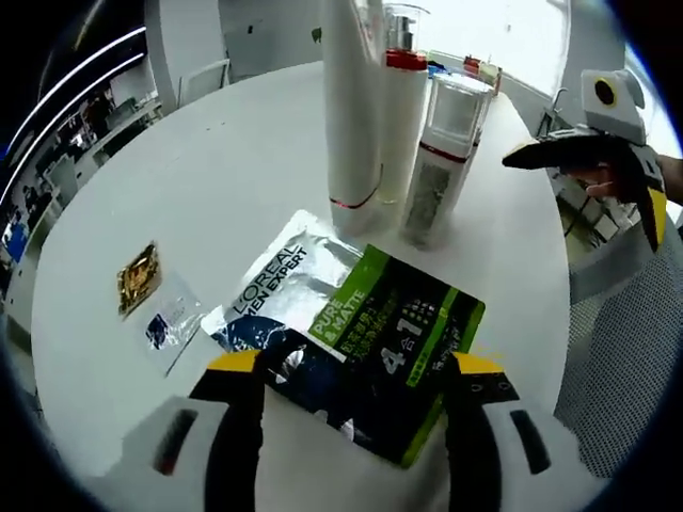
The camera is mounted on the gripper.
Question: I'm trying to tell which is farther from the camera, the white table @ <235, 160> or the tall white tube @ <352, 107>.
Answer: white table

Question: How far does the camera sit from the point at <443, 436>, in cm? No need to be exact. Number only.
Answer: 9

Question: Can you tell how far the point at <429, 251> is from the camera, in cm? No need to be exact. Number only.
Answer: 17

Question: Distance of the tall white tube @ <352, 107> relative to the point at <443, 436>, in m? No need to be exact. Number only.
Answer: 0.19

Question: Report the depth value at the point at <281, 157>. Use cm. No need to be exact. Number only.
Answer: 25

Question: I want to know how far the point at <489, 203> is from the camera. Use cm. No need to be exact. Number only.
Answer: 21

